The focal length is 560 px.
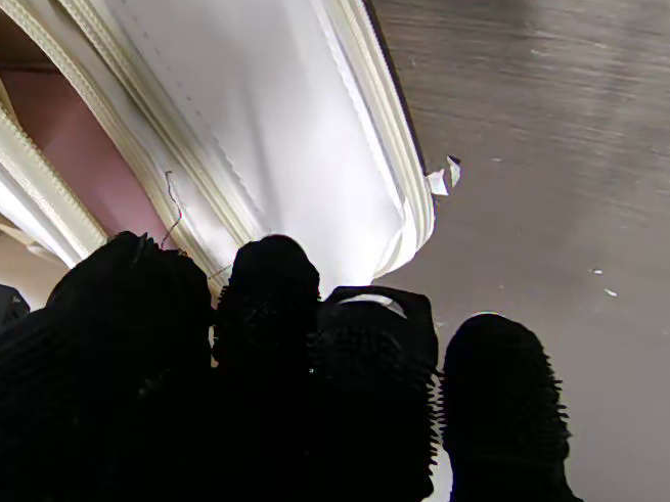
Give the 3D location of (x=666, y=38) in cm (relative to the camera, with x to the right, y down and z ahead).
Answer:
(7.4, -4.9, 15.2)

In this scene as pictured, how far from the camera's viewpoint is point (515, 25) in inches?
6.49

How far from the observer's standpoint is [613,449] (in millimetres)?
366

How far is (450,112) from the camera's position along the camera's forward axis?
0.201m

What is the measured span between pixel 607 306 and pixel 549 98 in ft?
0.349

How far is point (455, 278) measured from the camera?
292 mm

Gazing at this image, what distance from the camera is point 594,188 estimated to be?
202 mm

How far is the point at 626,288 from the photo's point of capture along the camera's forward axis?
0.236 metres

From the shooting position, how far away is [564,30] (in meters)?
0.160

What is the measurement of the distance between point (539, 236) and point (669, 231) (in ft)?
0.136

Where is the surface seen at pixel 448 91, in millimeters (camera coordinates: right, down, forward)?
(34, -51, 194)

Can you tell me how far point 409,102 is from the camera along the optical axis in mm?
206

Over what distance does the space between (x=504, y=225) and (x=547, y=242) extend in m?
0.016

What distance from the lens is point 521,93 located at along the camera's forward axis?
183 millimetres

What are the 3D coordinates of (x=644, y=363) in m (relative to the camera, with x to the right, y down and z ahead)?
(0.127, 0.048, 0.273)
